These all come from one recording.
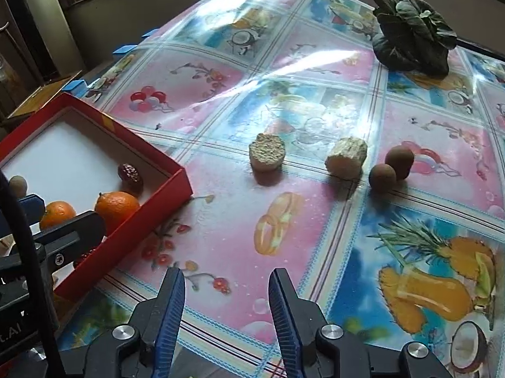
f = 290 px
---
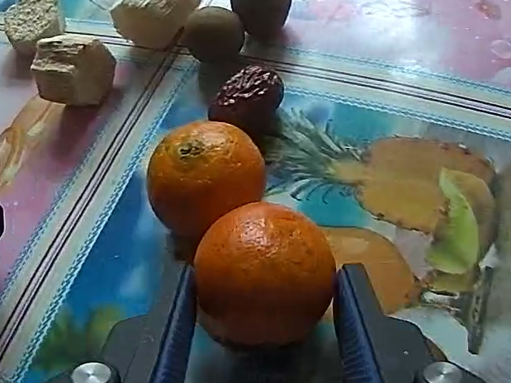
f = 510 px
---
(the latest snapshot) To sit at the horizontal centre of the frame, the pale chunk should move right.
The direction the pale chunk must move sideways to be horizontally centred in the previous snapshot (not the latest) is left.
